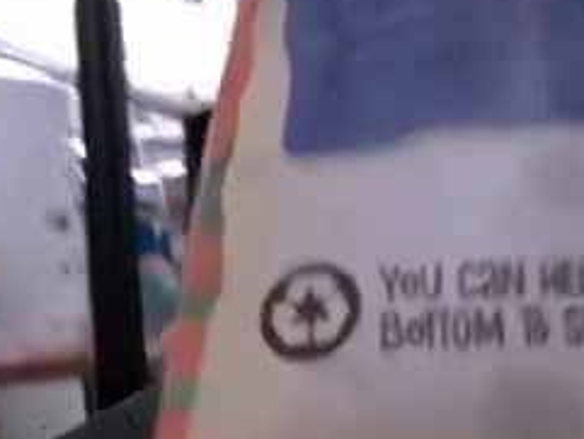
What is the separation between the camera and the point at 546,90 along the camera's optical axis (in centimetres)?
6.3

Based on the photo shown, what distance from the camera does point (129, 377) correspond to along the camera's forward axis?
70.1cm

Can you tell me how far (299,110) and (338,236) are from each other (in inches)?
0.53

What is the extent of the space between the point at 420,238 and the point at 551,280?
0.42 inches

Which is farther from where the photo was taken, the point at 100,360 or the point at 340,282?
the point at 100,360

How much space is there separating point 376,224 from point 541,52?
0.021 metres

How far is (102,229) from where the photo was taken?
2.274ft

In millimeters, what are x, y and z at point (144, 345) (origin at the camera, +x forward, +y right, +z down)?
(706, -122, 108)

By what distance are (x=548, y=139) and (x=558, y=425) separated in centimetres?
2.3

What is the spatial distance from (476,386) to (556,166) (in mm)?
19

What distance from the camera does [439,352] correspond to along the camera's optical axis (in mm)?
57

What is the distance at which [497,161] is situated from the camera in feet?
0.200

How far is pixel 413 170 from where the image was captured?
0.206 ft

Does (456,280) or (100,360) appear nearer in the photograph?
(456,280)

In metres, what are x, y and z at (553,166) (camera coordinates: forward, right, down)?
(0.060, 0.021, -0.004)

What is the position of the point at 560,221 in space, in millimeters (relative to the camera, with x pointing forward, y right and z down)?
(58, 21, 0)

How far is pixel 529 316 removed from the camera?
2.20 inches

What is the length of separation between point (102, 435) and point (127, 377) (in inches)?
25.56

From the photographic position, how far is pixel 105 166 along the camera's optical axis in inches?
27.08

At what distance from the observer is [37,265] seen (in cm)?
392.0
